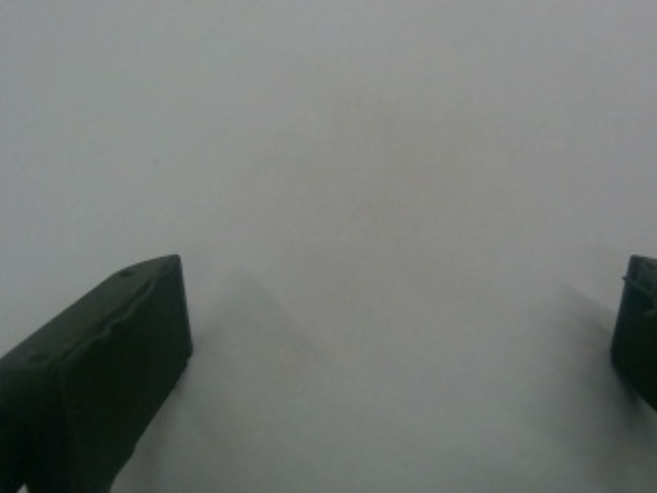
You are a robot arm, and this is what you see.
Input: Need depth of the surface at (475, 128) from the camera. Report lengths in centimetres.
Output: 12.2 centimetres or so.
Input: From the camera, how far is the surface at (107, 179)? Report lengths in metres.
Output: Estimated at 0.122 metres.
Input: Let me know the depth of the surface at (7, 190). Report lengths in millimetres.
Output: The camera is 123 millimetres from the surface at (7, 190).
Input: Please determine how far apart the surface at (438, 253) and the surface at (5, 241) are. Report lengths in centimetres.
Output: That's roughly 10.7 centimetres.
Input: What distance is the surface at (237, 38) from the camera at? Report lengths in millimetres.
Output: About 143 millimetres.
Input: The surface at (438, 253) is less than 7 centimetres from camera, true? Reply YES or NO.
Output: NO
